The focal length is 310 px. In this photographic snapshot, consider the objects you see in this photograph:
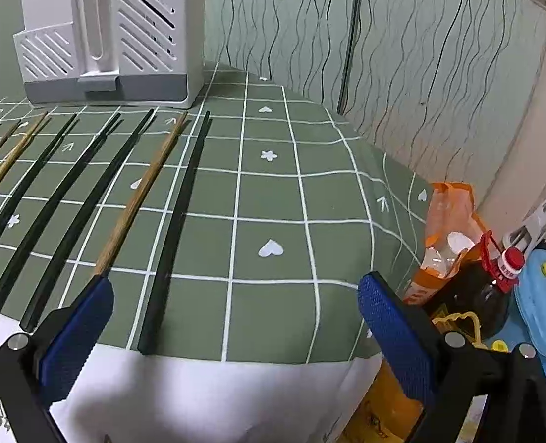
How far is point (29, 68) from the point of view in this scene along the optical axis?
0.253 meters

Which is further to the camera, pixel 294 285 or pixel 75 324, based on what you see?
pixel 294 285

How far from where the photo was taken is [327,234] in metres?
0.202

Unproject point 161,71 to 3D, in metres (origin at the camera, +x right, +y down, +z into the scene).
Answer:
(-0.114, -0.156, 0.275)

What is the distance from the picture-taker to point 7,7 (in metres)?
0.433

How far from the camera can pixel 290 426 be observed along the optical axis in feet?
0.437

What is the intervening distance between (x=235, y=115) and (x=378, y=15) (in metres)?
0.386

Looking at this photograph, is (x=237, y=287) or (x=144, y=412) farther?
(x=237, y=287)

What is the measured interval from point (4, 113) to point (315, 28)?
569 mm

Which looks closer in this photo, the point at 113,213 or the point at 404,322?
the point at 404,322

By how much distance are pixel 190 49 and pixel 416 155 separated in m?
0.546

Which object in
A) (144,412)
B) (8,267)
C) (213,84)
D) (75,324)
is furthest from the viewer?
(213,84)

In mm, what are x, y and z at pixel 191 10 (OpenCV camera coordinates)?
(-76, -212, 244)

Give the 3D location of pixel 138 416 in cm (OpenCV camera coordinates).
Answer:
(-5.6, 9.0, 10.7)

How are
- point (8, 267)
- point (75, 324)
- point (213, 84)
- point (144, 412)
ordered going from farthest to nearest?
1. point (213, 84)
2. point (8, 267)
3. point (144, 412)
4. point (75, 324)

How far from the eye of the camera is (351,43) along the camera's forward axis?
1.659 feet

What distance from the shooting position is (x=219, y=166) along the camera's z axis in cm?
24.1

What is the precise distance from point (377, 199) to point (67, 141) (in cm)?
29.3

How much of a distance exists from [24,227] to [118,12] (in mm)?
227

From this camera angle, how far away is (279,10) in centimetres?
49.8

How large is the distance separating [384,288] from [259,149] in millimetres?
189

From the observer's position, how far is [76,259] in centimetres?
16.0

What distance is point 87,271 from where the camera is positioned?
15.7cm
